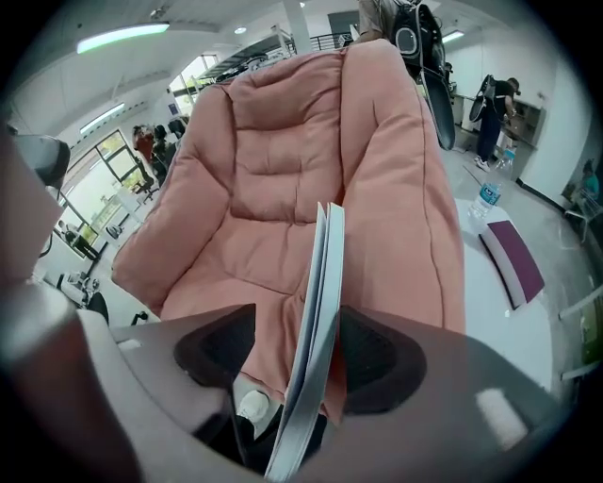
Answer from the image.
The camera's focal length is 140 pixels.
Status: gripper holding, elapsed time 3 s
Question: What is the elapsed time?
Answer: 3 seconds

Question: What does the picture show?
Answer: A gripper holds a thin pale item in front of a padded pink chair, in a bright room with people in the background.

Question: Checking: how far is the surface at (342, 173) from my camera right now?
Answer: 0.316 m

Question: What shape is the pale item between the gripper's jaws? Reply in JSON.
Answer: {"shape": "thin, flat and rectangular"}

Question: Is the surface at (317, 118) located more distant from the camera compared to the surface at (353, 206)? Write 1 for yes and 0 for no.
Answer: 1

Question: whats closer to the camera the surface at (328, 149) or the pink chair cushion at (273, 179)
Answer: the surface at (328, 149)

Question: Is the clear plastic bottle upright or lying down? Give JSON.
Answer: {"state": "upright"}

